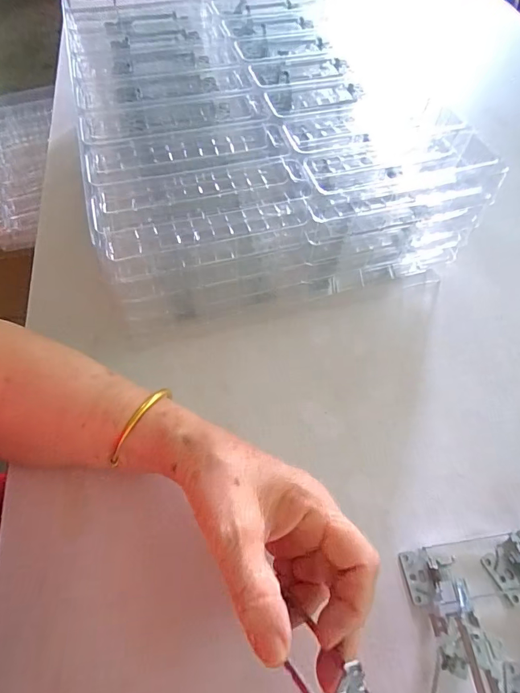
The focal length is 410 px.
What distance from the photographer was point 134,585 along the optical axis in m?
0.302

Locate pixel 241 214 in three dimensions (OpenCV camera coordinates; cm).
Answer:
(-1.5, -11.4, 33.9)

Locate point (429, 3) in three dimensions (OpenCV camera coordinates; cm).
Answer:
(35.7, -72.5, 81.7)

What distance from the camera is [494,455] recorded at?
0.356 m

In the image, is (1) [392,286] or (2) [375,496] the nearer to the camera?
(2) [375,496]

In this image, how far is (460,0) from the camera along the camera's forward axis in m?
0.774

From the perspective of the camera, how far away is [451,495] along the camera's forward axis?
33.8cm

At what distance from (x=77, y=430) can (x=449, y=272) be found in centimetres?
40.2

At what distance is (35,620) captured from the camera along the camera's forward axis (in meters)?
0.287

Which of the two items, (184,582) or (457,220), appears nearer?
(184,582)

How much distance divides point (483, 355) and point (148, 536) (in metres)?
0.346

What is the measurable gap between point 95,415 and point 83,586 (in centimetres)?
12.2

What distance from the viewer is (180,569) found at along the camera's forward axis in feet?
1.009

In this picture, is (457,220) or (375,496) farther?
(457,220)

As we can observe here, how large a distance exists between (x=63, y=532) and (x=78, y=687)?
9.4cm

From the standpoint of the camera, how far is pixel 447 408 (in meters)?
0.377

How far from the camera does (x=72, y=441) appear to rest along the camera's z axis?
30.4cm

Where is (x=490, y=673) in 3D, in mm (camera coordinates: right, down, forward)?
(141, 199, 265)

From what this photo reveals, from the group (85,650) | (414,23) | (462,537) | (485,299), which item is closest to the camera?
(85,650)

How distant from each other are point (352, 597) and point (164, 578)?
0.146 m

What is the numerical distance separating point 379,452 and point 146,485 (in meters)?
0.195

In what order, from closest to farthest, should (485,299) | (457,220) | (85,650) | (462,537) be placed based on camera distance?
(85,650), (462,537), (457,220), (485,299)

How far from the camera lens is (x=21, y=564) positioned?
302 mm
